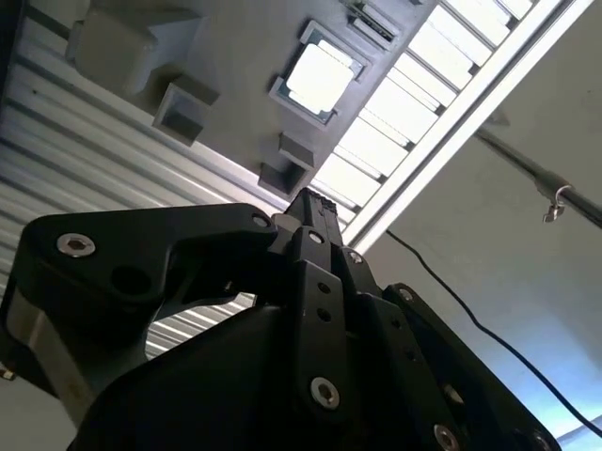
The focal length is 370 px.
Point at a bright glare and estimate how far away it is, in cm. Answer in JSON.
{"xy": [321, 77], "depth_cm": 28.8}
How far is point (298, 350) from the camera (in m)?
0.069
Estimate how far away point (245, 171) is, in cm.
35.1
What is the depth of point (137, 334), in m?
0.070
